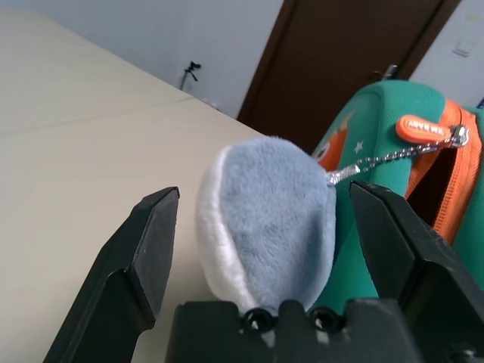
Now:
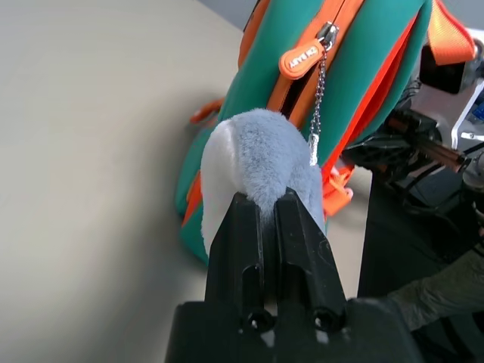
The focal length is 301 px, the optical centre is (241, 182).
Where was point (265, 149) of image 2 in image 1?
moved
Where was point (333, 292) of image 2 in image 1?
on the gripper
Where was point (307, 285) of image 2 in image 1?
on the gripper
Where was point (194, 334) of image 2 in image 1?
on the gripper
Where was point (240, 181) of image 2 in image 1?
moved
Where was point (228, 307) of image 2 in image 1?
on the gripper
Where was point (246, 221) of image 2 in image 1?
on the gripper
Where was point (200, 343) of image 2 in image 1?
on the gripper
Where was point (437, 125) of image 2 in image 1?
out of view
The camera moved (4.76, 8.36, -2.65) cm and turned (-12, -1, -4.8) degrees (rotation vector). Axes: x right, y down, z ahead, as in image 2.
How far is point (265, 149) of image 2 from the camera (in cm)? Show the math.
In image 1: it moved, so can't triangulate
Depth ≈ 11.9 cm
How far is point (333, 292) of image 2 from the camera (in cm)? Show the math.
In image 1: it moves with the camera, so can't triangulate
Depth ≈ 7.0 cm
